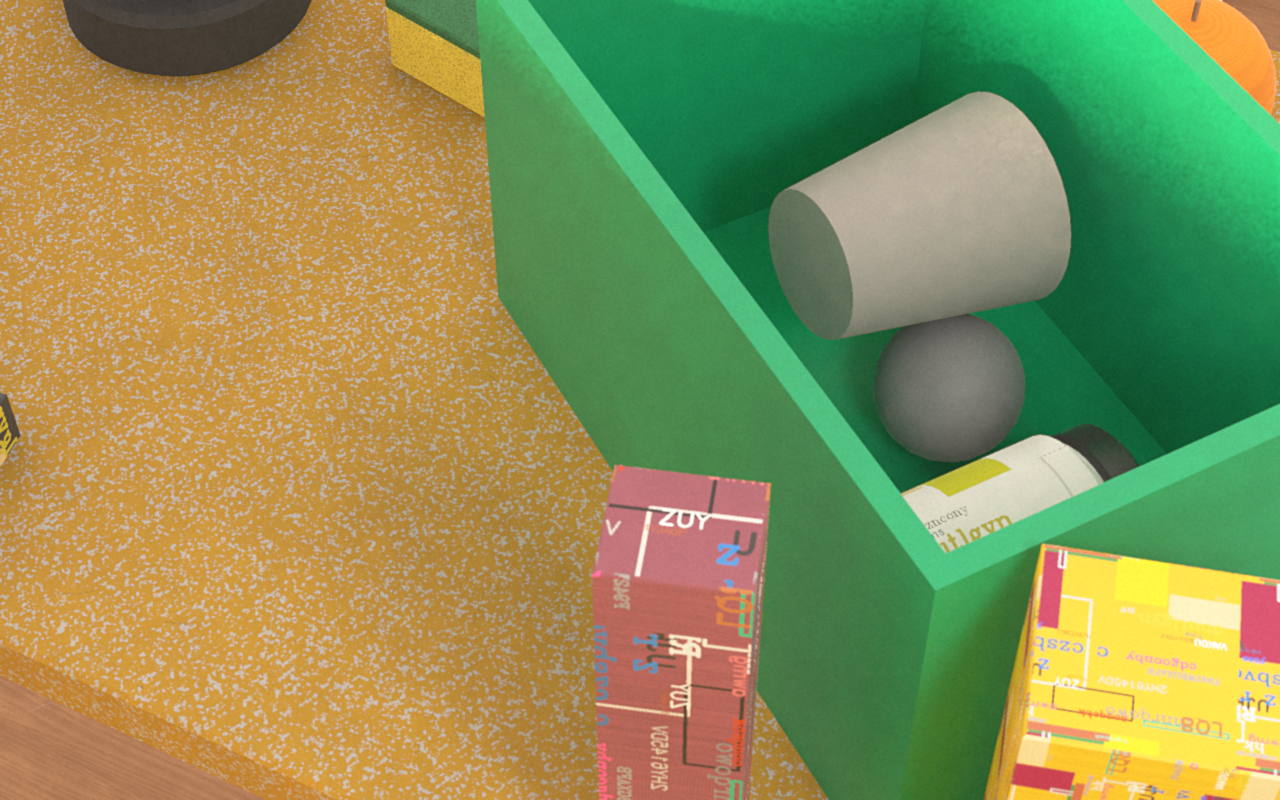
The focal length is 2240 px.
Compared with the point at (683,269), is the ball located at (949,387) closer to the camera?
No
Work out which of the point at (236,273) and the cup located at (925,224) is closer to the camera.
The cup located at (925,224)
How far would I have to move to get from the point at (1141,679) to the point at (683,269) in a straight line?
About 7.9 inches
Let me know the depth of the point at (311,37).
About 40.1 inches
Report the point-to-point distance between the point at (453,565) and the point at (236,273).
About 7.0 inches
